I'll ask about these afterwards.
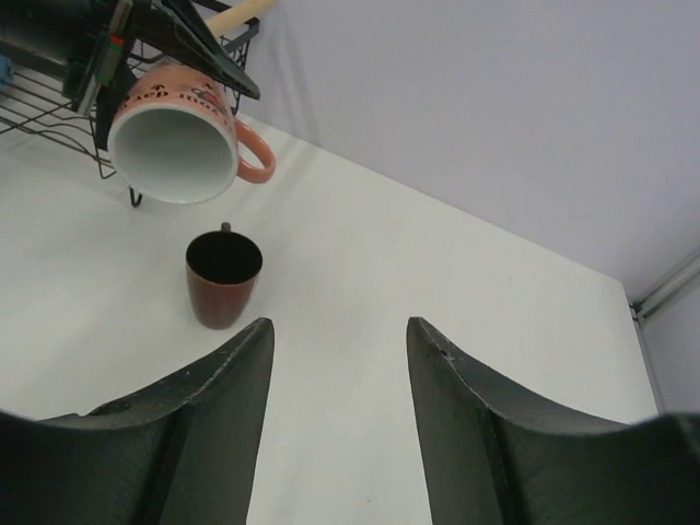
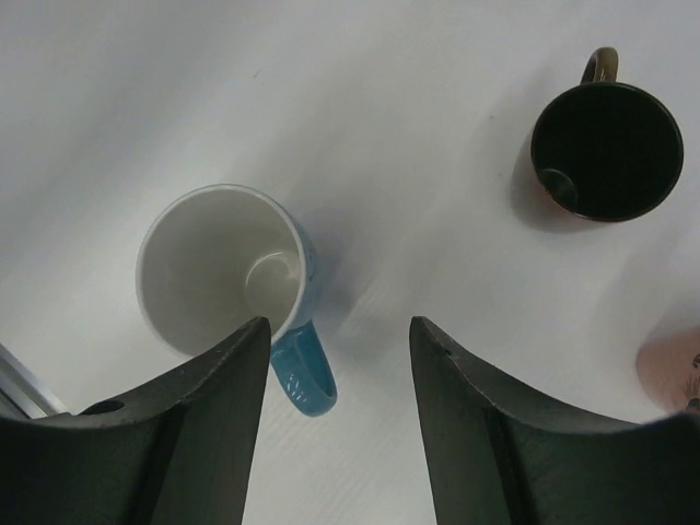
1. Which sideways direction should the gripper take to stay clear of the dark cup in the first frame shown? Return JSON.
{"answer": "right"}
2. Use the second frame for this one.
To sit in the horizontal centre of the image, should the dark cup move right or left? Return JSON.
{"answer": "left"}
